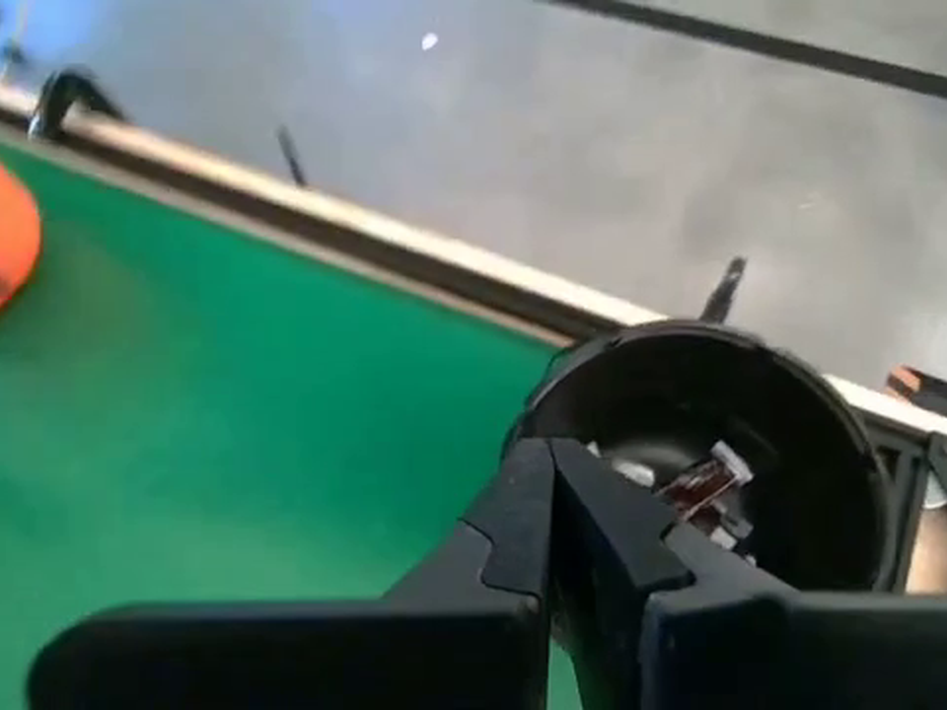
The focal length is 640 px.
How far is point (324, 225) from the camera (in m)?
0.520
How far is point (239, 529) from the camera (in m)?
0.439
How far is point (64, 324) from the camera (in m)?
0.514
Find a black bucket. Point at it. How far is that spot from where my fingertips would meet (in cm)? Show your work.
Where the fingertips would meet: at (558, 464), depth ~ 10.9 cm
Black bucket: at (667, 387), depth ~ 37.7 cm
Ahead = object depth - fingertip depth = 37.7 - 10.9 = 26.8 cm
Right of the fingertips ~ 9.1 cm
Down from the fingertips ~ 0.0 cm
Total distance = sqrt(ahead**2 + right**2 + down**2) = sqrt(26.8**2 + 9.1**2 + 0.0**2) = 28.3 cm
